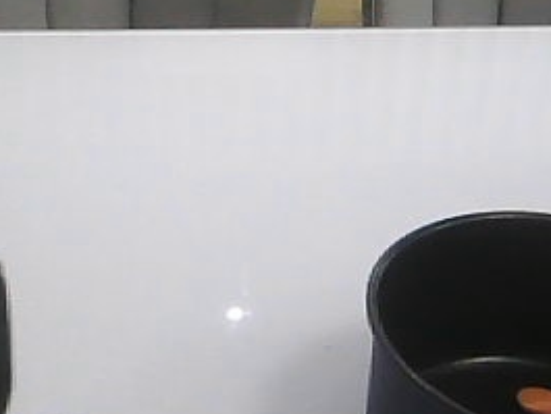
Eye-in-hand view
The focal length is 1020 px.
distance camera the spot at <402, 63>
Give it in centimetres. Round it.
92 centimetres
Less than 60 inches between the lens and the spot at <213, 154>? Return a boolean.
true
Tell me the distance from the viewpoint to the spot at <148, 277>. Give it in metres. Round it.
0.60 metres
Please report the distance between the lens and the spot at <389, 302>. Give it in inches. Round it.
19 inches
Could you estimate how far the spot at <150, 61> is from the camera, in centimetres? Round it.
89 centimetres
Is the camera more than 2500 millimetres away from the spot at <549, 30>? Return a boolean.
false
